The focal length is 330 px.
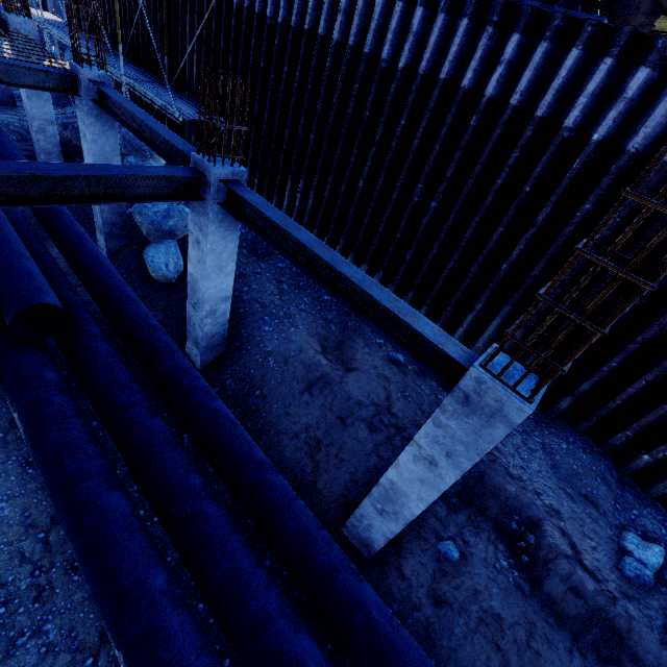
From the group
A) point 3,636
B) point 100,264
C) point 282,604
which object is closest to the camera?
point 282,604

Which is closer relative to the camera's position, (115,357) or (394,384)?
(115,357)

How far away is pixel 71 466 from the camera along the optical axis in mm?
4004

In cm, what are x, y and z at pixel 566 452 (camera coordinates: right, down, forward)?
(449, 230, 642)

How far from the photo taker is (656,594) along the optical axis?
5055mm

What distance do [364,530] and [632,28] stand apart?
8179mm

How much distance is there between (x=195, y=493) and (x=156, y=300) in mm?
5808

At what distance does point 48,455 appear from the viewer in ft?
13.3

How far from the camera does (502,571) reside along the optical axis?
16.9ft

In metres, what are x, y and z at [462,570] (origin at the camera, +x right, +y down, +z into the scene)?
(1.99, 3.67, 5.16)

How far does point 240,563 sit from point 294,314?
5.62m

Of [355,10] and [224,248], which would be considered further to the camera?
[355,10]

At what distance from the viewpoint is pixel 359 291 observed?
13.3ft

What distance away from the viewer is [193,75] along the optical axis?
38.1ft

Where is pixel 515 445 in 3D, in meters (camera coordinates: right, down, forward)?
(3.52, 2.17, 6.46)

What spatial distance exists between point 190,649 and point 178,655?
0.34 feet

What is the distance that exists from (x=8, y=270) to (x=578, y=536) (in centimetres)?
994

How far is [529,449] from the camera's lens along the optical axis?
21.1 ft

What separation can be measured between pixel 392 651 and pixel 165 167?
6.63m

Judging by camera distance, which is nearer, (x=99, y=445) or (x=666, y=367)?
(x=99, y=445)

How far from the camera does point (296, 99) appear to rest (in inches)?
351

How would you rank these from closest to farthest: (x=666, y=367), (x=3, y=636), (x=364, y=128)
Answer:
(x=3, y=636) < (x=666, y=367) < (x=364, y=128)

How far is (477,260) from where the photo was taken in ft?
23.0
